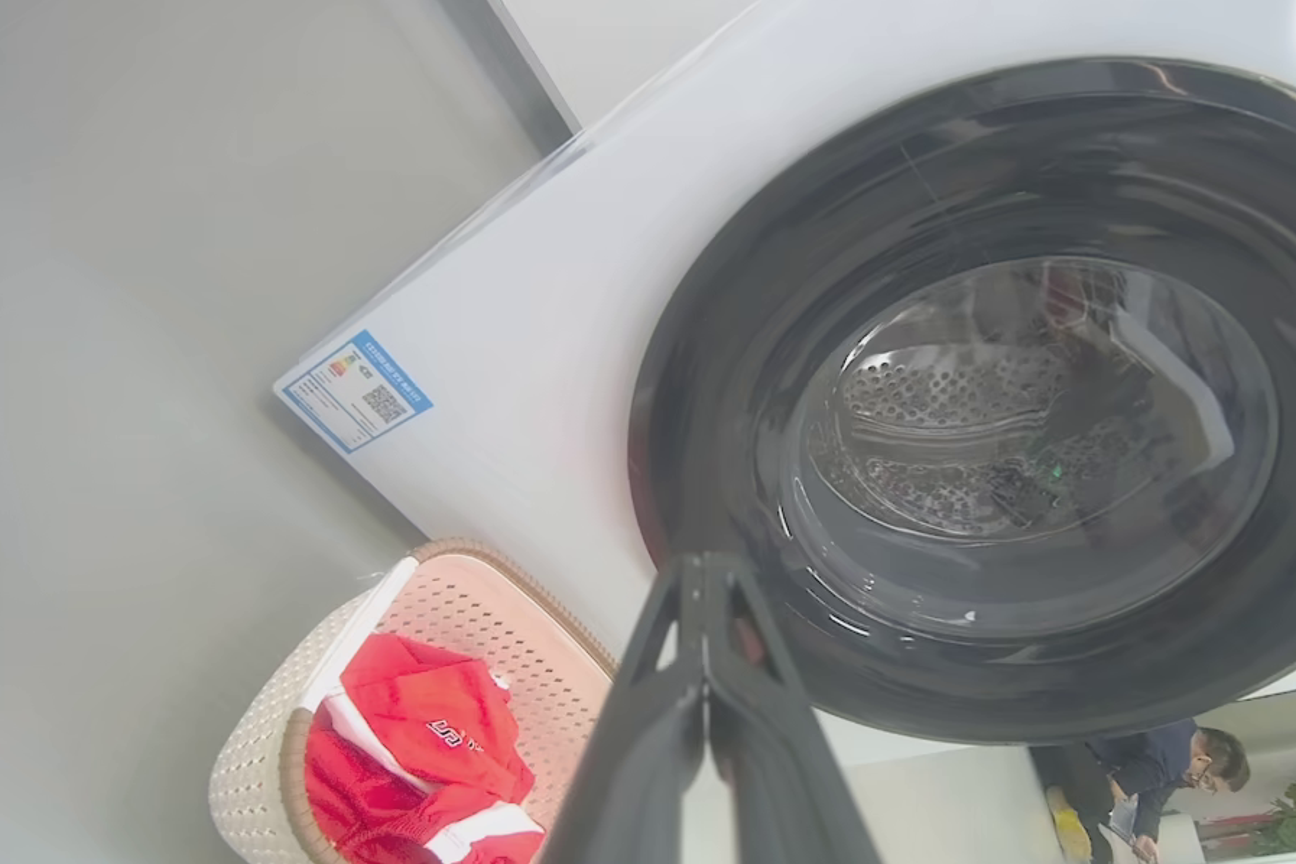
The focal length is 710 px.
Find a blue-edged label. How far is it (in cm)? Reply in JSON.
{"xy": [359, 395], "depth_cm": 51.8}
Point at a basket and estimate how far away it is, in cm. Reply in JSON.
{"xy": [455, 597], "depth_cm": 54.2}
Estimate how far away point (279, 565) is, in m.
0.528
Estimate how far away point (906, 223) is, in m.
0.349
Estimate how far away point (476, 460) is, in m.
0.537
